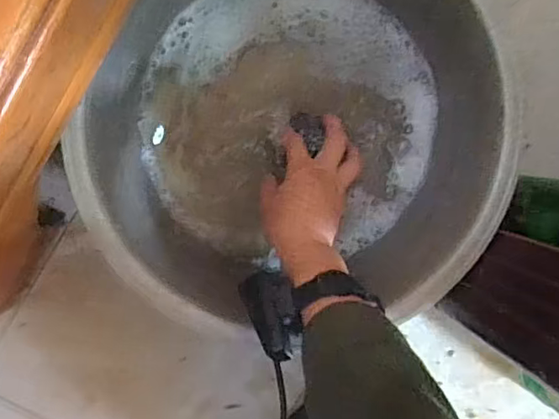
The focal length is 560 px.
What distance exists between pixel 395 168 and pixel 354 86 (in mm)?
99

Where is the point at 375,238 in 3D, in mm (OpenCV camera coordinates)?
(103, 32, 629)

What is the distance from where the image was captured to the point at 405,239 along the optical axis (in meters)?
0.605

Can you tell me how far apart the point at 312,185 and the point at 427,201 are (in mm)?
144

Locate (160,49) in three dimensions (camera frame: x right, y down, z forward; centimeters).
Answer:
(-12.4, -16.5, 57.5)

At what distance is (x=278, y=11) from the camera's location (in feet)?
1.920

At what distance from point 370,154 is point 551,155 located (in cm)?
22.1

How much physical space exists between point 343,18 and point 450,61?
0.383ft

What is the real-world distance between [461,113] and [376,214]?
136 millimetres

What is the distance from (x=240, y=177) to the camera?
616mm

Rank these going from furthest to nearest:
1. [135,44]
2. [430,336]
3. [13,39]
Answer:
[430,336], [135,44], [13,39]

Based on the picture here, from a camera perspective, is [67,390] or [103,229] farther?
[67,390]

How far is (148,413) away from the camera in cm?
65.6

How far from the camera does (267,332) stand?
17.82 inches

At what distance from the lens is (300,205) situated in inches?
20.27

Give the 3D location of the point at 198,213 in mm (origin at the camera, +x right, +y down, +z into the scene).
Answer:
(-90, 4, 614)

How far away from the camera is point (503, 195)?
1.791 ft

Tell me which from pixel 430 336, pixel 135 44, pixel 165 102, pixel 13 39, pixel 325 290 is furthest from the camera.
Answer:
pixel 430 336

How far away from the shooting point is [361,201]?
62.7cm

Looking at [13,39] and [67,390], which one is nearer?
[13,39]

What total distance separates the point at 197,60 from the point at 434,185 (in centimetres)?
27.8

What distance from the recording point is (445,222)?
0.573 m
